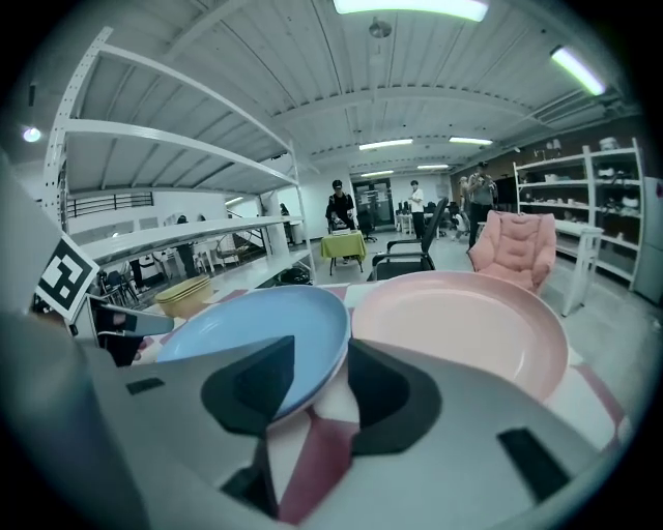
- in the picture how much farther away pixel (440, 185) is than pixel (284, 273)
Give it in cm. No need to be exact. Format: JSON
- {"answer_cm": 276}
- What distance is the pink plate located at (461, 332) from the camera at in cm? No need to be exact. Format: JSON
- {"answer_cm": 15}
- Which is nearer in depth, the blue plate located at (260, 325) or pixel (316, 229)? Format: JSON
- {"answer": "blue plate located at (260, 325)"}
- Looking at this photo, what's the depth of pixel (221, 315) in cm? No need to be exact. Format: JSON
- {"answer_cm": 24}
